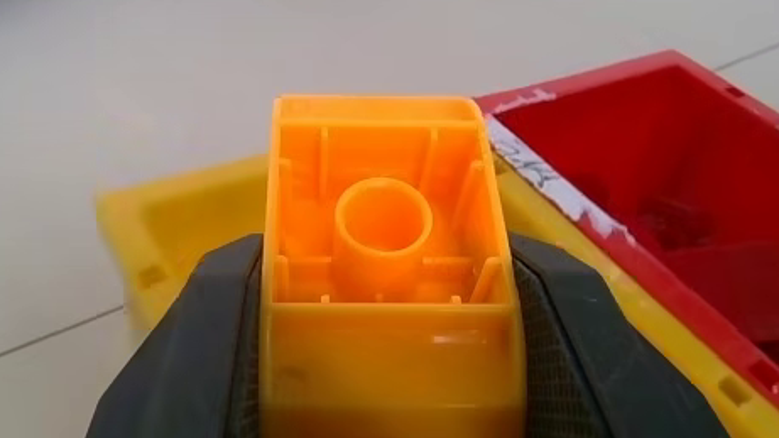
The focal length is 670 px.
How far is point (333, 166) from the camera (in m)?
0.100
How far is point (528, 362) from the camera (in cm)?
7.8
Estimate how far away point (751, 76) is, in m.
0.424
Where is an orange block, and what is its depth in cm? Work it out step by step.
Location: (392, 372)
Endpoints: (262, 294), (514, 294)
Span in the image = 514 − 262 = 252 px
Actual span ≈ 3.0 cm
Depth = focal length × actual span ÷ span in the image = 670 × 3.0 ÷ 252 = 8.0 cm
